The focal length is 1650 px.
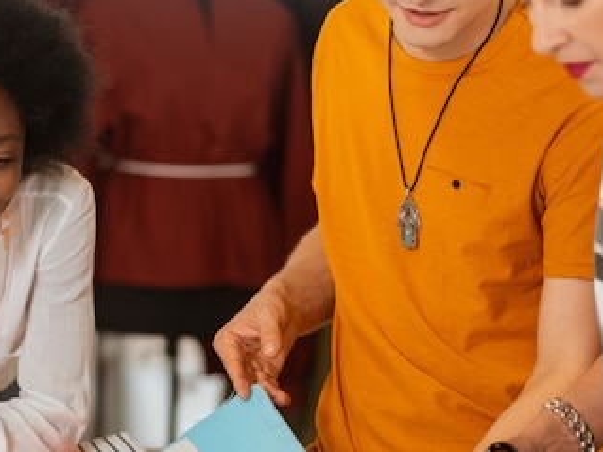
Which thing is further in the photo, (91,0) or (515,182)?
(91,0)

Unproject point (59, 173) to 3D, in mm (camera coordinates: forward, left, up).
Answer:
(2315, 342, 75)

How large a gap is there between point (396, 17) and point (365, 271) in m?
0.30

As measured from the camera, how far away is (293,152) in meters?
3.78

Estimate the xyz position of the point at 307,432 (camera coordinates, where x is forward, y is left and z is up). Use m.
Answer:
(3.90, -0.01, -0.49)

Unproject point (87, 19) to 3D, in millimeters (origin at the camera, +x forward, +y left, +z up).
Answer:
(3629, 472, 455)

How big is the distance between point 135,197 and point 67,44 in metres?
1.37

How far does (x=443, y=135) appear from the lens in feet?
6.01

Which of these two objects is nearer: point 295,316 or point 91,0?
point 295,316

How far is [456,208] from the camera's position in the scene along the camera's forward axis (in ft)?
5.89

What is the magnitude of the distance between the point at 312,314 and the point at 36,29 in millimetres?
577

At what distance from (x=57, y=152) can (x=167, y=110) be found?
1.32 metres

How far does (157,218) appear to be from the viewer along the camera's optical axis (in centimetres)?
367

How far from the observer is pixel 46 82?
2265 millimetres

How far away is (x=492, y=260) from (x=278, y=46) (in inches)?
82.1

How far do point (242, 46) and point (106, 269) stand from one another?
0.60m

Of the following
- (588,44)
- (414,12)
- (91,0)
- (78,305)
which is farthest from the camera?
(91,0)

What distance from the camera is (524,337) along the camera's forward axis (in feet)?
5.93

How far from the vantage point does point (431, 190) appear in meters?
1.82

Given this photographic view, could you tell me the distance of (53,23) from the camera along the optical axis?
231cm

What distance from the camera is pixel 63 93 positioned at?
231 cm

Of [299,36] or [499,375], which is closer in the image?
[499,375]

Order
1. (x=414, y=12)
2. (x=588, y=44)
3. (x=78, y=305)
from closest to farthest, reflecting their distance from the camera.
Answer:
(x=588, y=44) < (x=414, y=12) < (x=78, y=305)
